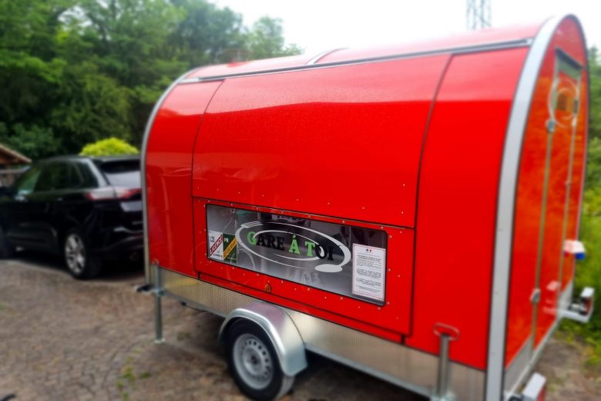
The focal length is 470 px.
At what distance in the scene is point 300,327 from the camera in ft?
11.3

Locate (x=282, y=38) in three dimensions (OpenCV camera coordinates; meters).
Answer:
(-0.20, -1.76, 5.08)

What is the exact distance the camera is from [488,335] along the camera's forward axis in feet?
8.13

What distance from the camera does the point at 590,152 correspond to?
6.53m

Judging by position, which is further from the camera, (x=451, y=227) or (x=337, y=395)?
(x=337, y=395)

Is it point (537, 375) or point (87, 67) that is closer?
point (537, 375)

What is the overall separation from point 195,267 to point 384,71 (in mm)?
2383

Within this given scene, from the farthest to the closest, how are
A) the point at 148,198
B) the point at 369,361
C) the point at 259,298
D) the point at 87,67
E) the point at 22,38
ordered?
the point at 87,67 → the point at 22,38 → the point at 148,198 → the point at 259,298 → the point at 369,361

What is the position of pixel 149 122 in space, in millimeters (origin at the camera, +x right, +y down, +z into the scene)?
(-1485, -767, 4570)

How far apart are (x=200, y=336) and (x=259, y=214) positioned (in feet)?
6.62

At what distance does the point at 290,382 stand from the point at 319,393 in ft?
1.36

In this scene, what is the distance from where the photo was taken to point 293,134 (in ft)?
10.9

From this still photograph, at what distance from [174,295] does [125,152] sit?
986 centimetres

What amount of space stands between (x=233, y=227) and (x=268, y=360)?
109 cm

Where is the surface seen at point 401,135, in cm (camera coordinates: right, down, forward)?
(60, -39, 277)

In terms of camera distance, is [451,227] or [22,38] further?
[22,38]

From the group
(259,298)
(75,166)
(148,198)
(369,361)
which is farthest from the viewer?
(75,166)

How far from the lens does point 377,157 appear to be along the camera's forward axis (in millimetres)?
2859

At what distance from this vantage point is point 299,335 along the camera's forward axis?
11.3 feet

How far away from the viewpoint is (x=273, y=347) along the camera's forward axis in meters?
3.44

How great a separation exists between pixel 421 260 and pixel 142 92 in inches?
1024

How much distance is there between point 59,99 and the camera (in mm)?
24109

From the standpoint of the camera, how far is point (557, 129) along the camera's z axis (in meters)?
2.90
